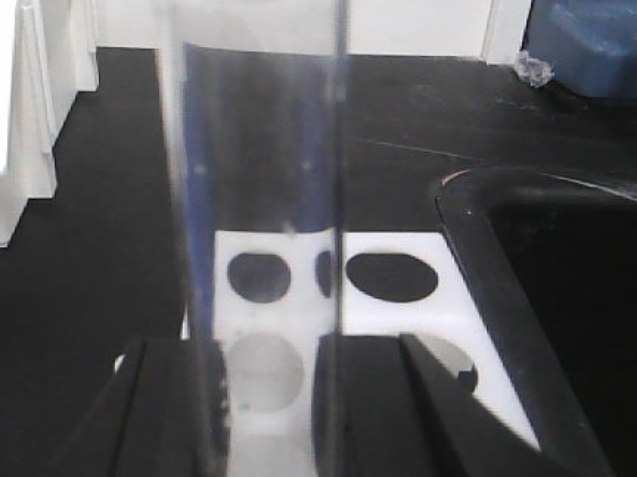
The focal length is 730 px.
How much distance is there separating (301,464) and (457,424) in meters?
0.03

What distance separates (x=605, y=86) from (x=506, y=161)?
9.7 centimetres

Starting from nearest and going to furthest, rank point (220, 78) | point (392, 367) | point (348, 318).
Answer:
point (220, 78)
point (392, 367)
point (348, 318)

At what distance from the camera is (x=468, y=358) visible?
11.33 inches

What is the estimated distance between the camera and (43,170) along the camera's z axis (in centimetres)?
35.0

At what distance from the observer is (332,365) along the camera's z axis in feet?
0.33

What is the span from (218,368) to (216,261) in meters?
0.01

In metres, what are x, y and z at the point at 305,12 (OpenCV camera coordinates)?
(-0.001, -0.026, 0.083)

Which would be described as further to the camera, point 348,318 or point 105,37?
point 105,37

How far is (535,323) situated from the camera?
12.78 inches

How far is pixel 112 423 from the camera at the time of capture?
3.51 inches

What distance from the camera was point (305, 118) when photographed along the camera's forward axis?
0.268ft

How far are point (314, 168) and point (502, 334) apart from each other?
0.815 feet

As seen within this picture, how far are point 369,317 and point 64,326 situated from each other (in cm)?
12.8

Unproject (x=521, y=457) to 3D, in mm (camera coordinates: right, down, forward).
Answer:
(22, 23, 82)

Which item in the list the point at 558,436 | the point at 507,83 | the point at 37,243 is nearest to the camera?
the point at 558,436

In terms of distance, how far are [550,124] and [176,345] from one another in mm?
427

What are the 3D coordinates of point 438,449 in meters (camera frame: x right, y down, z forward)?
(0.014, 0.024, 0.087)

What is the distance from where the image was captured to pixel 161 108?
46.8 centimetres

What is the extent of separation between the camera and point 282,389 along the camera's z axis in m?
0.10

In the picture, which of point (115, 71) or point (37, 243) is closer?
point (37, 243)

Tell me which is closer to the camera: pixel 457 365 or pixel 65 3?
pixel 457 365

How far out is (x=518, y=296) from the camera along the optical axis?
13.29 inches
